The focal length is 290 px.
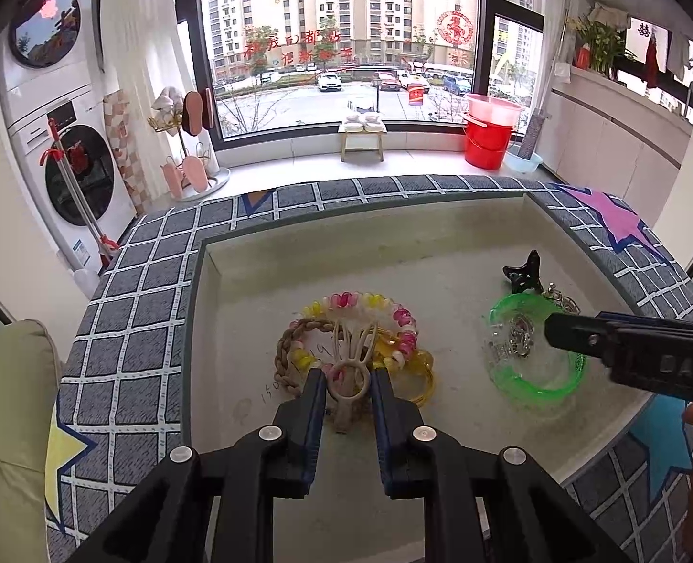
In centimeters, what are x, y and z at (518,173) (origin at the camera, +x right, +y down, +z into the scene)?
(111.8, -72.6, 160.0)

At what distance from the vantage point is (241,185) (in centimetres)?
151.8

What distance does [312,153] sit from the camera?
1.757 meters

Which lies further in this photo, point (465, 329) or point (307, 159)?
point (307, 159)

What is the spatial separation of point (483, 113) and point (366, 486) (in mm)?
1874

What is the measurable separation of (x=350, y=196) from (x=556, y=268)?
20.6 centimetres

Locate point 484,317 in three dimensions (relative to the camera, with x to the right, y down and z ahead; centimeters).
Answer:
(9.0, 2.2, 17.7)

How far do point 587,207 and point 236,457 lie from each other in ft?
1.497

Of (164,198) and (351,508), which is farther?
(164,198)

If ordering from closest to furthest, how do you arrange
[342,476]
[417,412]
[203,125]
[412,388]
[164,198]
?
[417,412]
[342,476]
[412,388]
[203,125]
[164,198]

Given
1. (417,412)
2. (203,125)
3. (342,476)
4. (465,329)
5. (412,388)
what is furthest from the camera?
(203,125)

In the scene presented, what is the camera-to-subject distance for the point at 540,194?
0.308 m

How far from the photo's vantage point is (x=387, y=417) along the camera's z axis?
0.277ft

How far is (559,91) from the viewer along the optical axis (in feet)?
4.073

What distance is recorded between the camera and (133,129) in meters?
1.141

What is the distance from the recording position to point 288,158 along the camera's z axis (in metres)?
1.752

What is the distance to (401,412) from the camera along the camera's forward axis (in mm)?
88

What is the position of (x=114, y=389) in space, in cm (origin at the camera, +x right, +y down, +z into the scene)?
(-15.9, 7.0, 14.5)

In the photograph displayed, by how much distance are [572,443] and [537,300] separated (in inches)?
3.81

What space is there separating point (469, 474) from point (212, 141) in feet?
6.629

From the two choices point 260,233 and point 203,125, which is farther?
point 203,125

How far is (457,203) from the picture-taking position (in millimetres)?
227

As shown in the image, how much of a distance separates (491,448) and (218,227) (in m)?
0.281
